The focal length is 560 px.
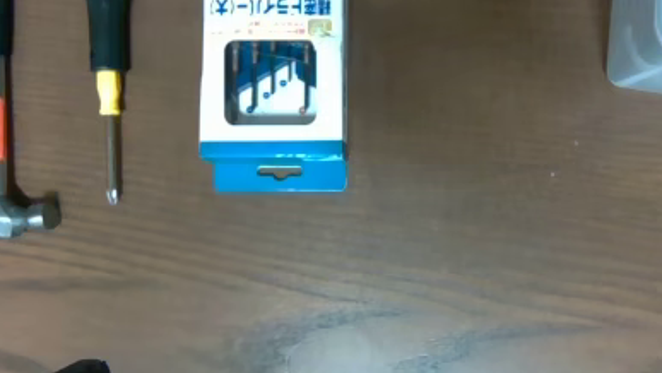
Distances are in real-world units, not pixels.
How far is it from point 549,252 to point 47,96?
0.989 feet

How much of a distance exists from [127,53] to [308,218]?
0.142 meters

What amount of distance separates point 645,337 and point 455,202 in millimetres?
127

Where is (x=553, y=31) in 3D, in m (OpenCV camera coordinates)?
(0.124, -0.086, 0.299)

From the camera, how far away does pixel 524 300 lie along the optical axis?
29.5 centimetres

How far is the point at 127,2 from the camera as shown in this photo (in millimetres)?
335

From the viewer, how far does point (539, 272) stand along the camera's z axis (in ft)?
0.965

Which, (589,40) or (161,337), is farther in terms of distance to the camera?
(161,337)

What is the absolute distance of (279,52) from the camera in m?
0.303

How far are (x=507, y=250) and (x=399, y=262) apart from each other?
0.060m

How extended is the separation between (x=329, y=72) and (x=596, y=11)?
15.2 cm

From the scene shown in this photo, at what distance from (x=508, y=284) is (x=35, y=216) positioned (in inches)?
10.44

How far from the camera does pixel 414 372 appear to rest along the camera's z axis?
30.2 centimetres

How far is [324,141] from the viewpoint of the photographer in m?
0.292

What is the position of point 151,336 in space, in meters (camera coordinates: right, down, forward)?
(-0.101, 0.085, 0.326)

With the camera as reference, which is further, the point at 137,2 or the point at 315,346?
the point at 137,2

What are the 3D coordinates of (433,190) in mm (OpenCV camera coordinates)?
(57, 2, 305)

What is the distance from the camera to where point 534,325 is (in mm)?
293

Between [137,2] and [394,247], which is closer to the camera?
[394,247]

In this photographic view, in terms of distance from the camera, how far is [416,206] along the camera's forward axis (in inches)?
12.05

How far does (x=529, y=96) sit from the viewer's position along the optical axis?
29.9 cm
